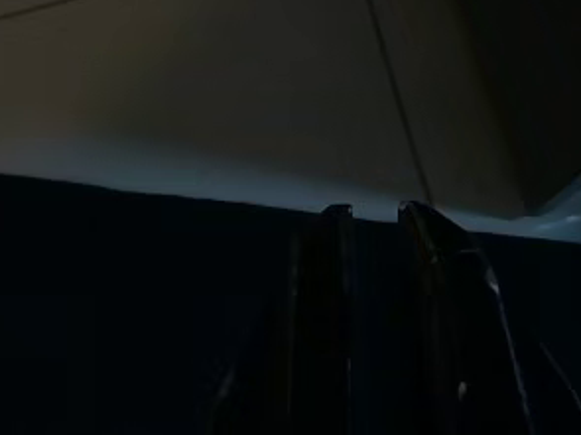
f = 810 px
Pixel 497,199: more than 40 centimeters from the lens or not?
Yes.
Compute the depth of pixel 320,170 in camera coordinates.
Approximately 74.4 centimeters.
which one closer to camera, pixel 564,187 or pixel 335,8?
Pixel 564,187.
